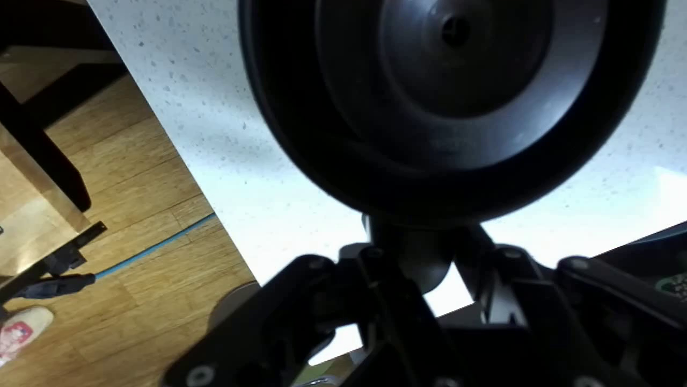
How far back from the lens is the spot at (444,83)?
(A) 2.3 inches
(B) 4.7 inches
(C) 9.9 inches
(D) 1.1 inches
B
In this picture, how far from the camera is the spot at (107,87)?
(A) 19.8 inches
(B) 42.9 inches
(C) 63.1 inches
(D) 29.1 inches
B
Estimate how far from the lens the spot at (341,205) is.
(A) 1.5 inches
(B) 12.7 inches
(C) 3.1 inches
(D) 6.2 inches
B
